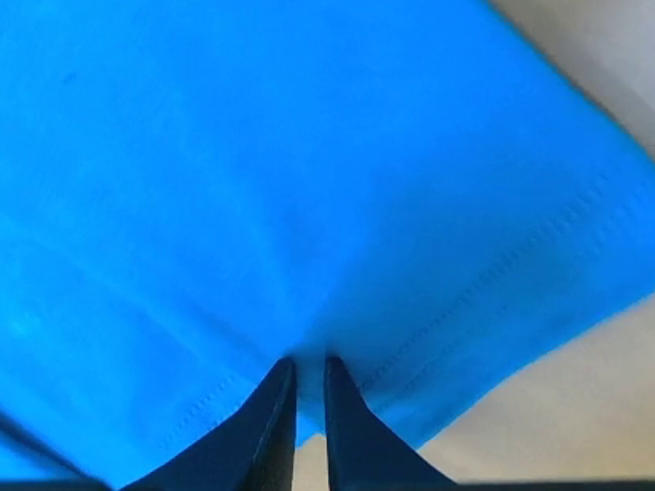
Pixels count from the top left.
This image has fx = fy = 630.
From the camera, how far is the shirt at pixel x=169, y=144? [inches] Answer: Its depth is about 5 in.
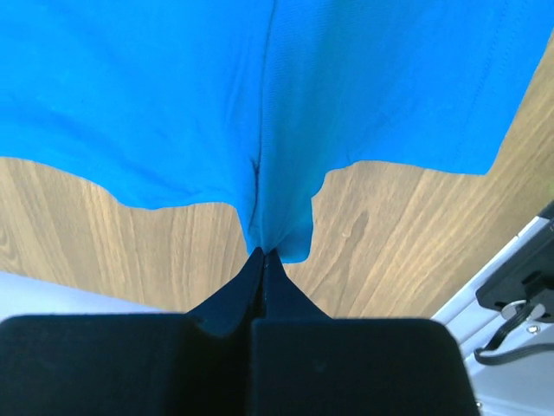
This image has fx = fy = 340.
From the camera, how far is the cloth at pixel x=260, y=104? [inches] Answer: Its depth is about 7 in.
